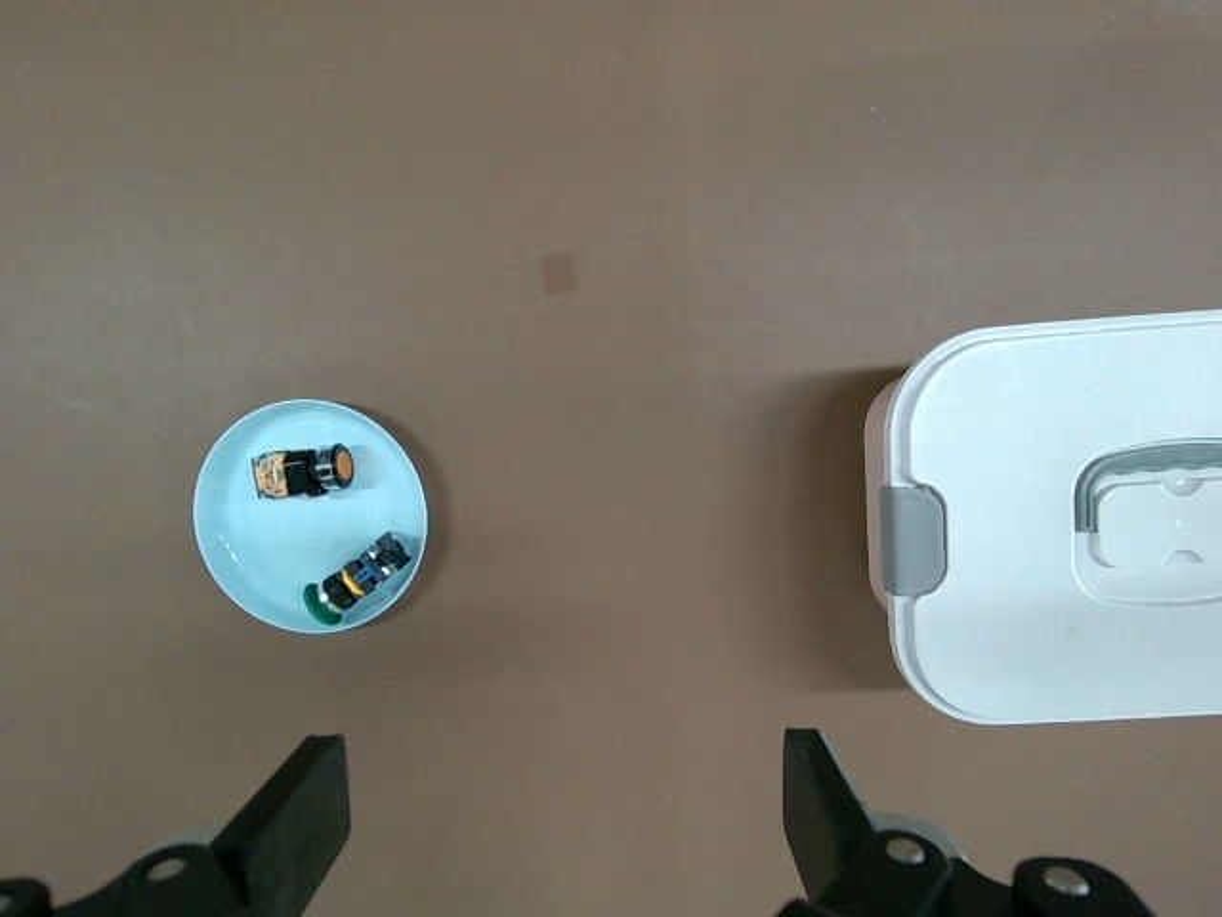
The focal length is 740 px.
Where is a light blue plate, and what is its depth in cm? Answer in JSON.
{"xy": [264, 549], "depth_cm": 59.5}
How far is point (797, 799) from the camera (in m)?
0.14
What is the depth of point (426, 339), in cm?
57.8
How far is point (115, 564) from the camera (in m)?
0.60
